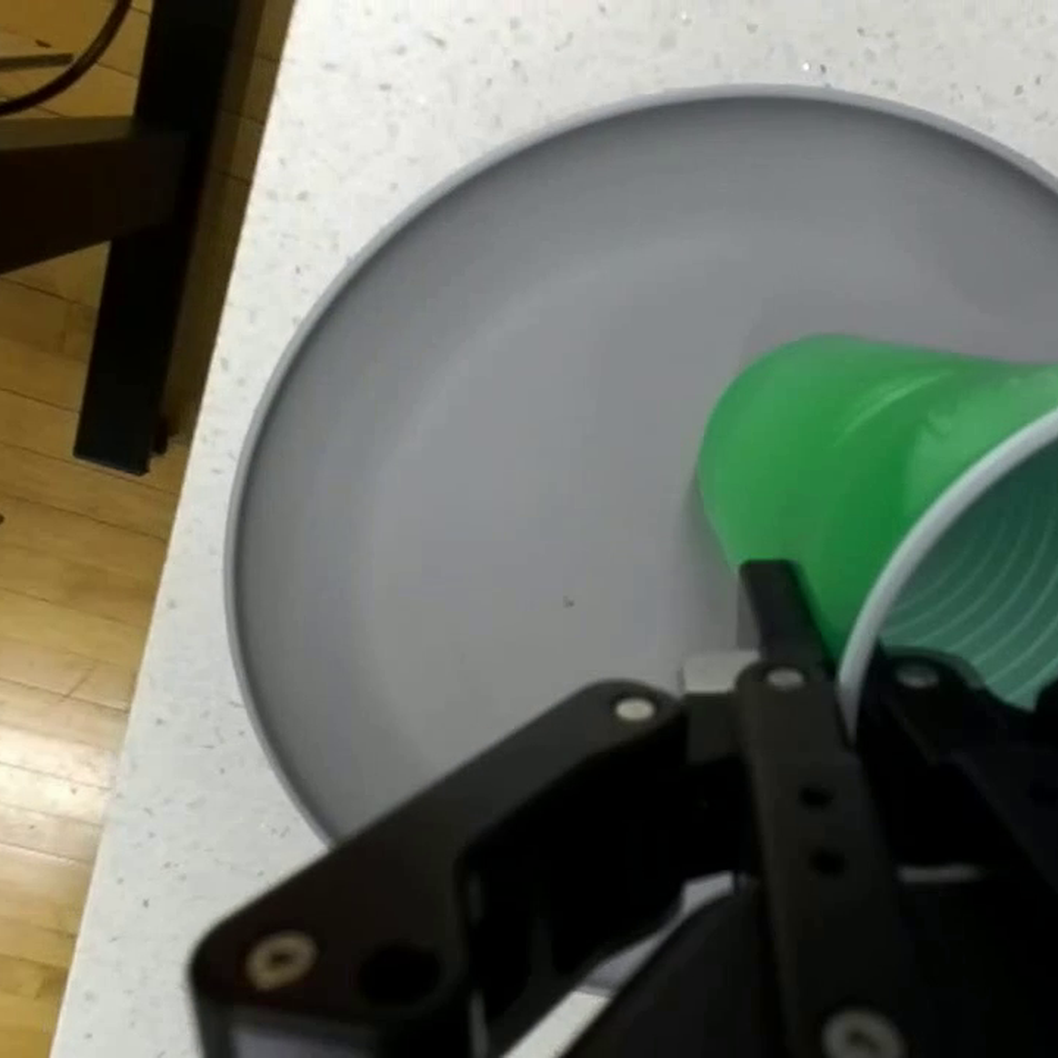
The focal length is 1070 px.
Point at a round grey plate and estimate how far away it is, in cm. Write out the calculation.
Pixel: (478, 567)
Edge pixels: (233, 647), (1003, 149)
Size in the image = √((1003 - 233)² + (647 - 149)²) = 917 px
Real size ≈ 22.6 cm
Distance from the camera = focal length × real size / size in the image = 1070 × 22.6 / 917 = 26.4 cm
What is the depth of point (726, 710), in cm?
12.5
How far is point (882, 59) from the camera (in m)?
0.254
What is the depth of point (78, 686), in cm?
127.2
